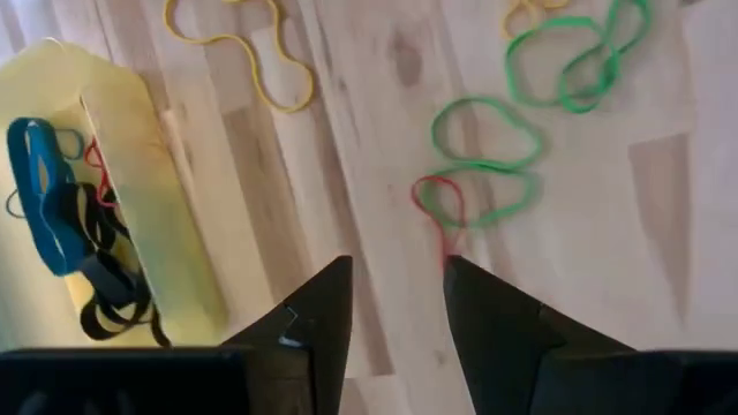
my fingertips and the shallow translucent yellow plastic bin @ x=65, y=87, less than 53 centimeters apart?
Answer: yes
